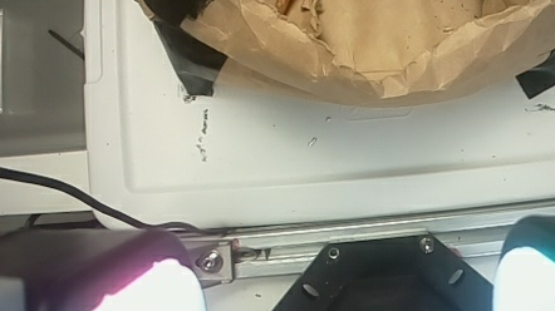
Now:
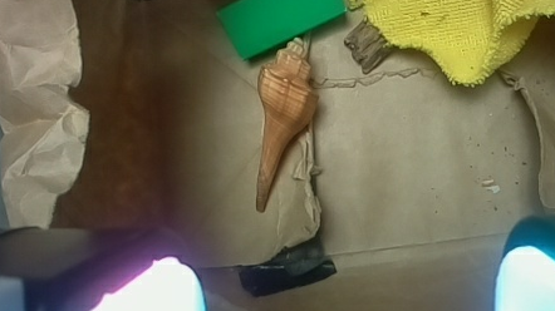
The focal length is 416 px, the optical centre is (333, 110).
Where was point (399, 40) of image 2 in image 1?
out of view
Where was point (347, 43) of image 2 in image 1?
out of view
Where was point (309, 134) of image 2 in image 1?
out of view
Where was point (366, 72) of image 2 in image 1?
out of view
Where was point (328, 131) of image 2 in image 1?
out of view
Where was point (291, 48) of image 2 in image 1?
out of view
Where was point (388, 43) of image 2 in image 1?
out of view
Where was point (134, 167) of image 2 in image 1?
out of view
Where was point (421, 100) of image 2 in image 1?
out of view
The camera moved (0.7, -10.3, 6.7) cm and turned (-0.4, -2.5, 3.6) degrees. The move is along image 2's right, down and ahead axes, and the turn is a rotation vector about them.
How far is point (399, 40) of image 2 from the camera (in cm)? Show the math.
Match in image 1: out of view, so can't triangulate
Depth by eye: about 21.2 cm
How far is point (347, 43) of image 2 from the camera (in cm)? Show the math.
Match in image 1: out of view, so can't triangulate
Depth by eye: about 22.3 cm
